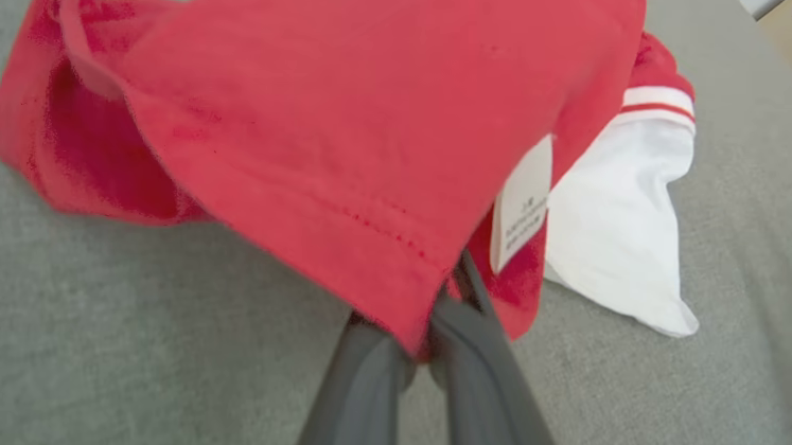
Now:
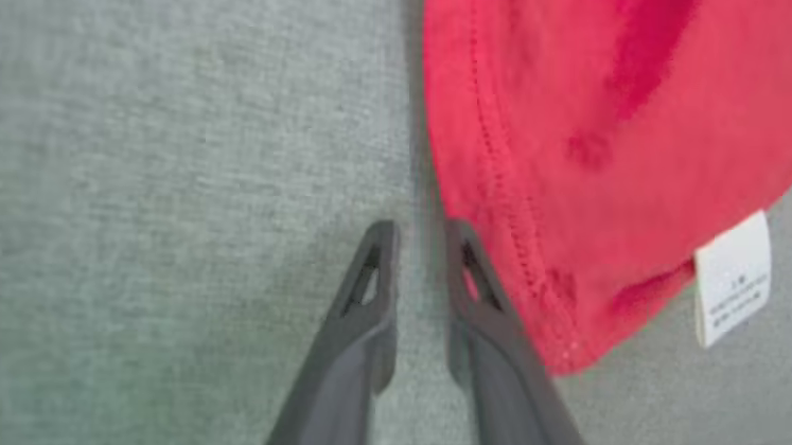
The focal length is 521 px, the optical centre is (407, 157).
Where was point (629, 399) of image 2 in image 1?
out of view
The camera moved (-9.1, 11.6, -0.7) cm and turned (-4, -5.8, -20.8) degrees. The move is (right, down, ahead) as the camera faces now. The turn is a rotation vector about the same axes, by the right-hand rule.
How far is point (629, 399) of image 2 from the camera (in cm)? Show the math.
Match in image 1: out of view, so can't triangulate
Estimated depth ≈ 15.3 cm
